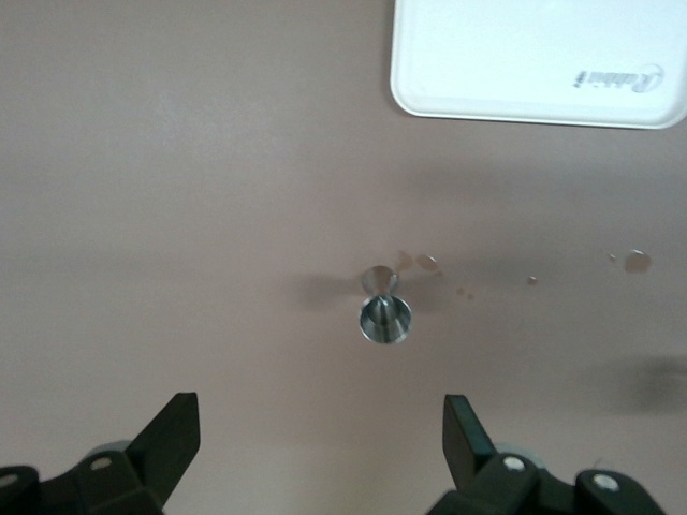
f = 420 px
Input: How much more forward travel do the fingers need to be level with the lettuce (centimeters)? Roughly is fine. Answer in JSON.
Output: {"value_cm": null}
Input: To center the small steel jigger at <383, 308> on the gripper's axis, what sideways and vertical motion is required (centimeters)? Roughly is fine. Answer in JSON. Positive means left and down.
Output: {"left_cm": -4, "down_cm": 0}
